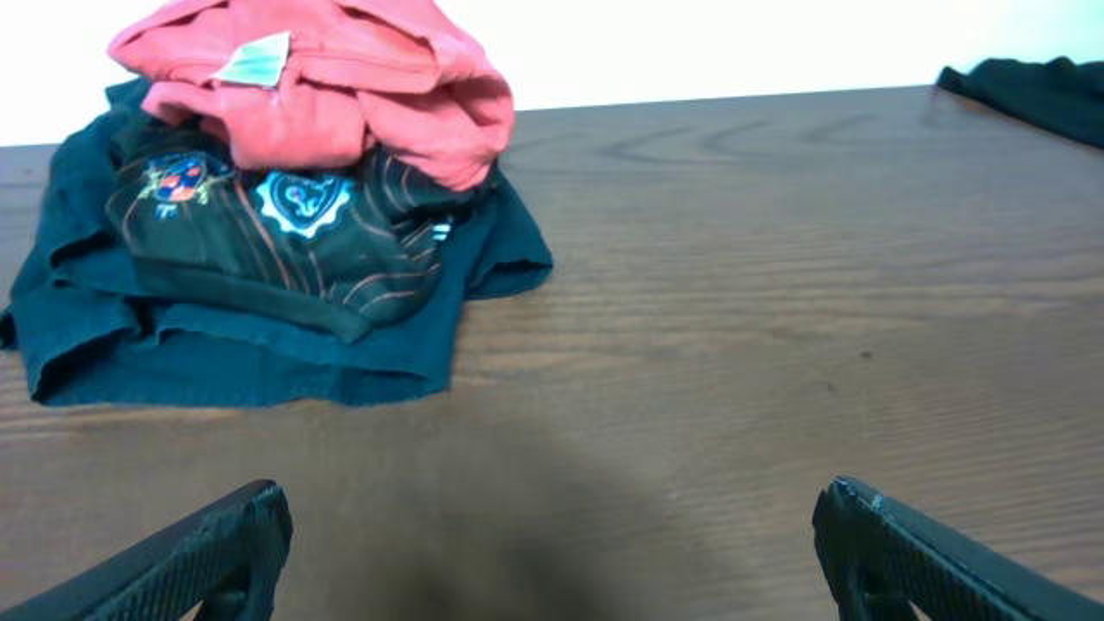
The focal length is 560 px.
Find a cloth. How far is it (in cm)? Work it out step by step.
Location: (392, 80)
Edge pixels: (119, 62), (511, 101)
Size in the image = sqrt((511 - 119)**2 + (101 - 62)**2) = 394 px
Actual size ~ 22.0 cm
Depth = focal length * actual size / size in the image = 560 * 22.0 / 394 = 31.3 cm
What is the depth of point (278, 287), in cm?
28.7
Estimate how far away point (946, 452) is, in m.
0.277
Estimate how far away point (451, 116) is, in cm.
31.2
